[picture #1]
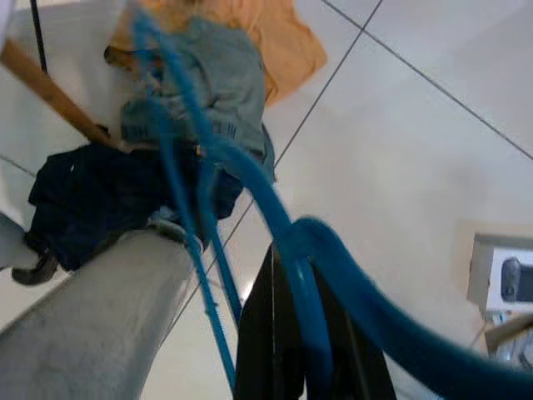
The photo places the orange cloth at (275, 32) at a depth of 62.4 cm.
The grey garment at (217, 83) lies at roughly 58.7 cm from the camera.
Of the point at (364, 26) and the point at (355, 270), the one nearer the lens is the point at (355, 270).
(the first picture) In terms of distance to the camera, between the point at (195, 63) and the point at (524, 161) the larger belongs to the point at (524, 161).
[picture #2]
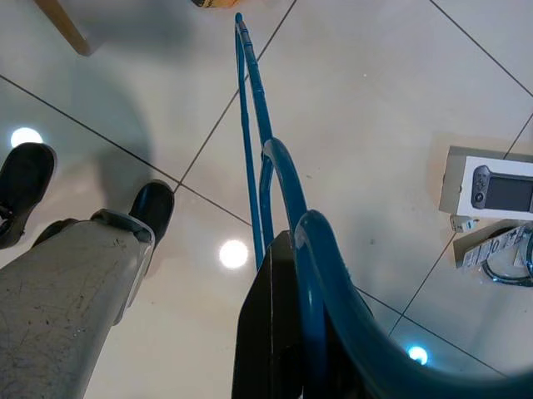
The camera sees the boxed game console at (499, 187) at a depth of 71.1 cm.
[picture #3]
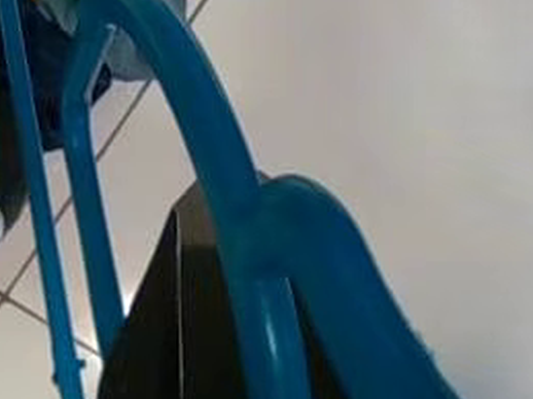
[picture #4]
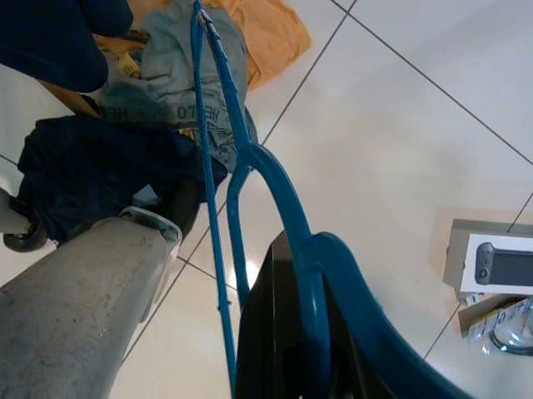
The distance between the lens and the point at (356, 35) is 65.1 cm.
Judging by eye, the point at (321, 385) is 6.1 cm from the camera.
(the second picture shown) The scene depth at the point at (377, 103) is 68.8 cm.
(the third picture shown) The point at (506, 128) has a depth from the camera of 73.5 cm.
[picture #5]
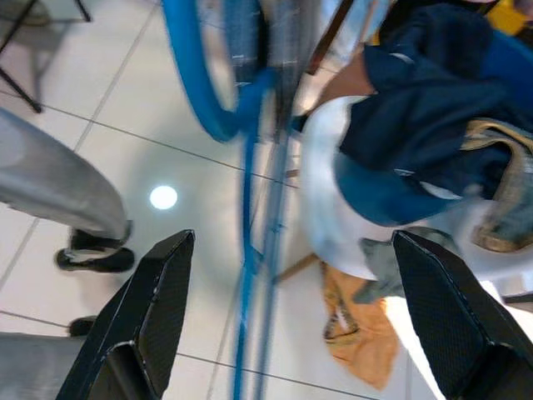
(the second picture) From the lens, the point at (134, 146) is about 61.4 cm away.
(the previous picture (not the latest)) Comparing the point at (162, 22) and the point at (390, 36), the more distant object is the point at (390, 36).
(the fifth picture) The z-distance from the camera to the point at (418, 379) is 91.9 cm.
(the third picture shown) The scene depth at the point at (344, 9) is 67.7 cm.
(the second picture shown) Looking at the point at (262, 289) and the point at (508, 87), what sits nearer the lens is the point at (262, 289).
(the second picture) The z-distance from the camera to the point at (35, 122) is 58.2 cm.
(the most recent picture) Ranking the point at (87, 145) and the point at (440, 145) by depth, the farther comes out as the point at (87, 145).
